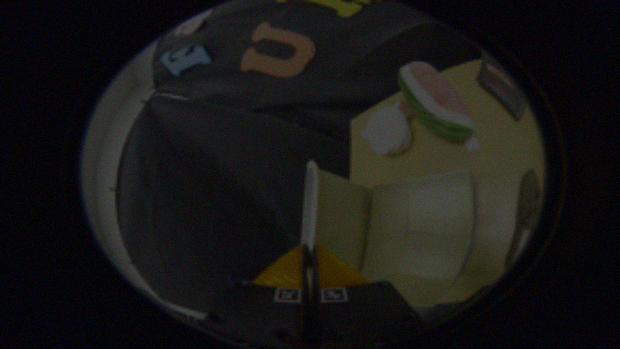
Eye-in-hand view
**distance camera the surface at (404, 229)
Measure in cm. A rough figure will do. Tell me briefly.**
I'd say 32 cm.

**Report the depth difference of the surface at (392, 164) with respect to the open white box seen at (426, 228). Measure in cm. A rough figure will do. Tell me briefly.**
By about 19 cm.

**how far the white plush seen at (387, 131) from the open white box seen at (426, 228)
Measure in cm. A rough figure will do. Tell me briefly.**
Looks like 31 cm.

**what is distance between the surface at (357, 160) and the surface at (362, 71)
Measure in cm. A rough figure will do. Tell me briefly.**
approx 45 cm

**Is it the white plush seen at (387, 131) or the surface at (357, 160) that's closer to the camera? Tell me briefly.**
It looks like the white plush seen at (387, 131) is nearer.

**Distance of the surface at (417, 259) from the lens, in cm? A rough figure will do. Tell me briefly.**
Roughly 27 cm.

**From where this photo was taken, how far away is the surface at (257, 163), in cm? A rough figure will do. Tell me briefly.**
Its depth is about 86 cm.

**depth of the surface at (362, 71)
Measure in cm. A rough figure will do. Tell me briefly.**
Estimated at 47 cm.

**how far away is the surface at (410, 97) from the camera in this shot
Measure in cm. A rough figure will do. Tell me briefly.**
The depth is 28 cm.

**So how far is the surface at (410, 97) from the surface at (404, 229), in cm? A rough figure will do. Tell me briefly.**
My estimate is 38 cm.

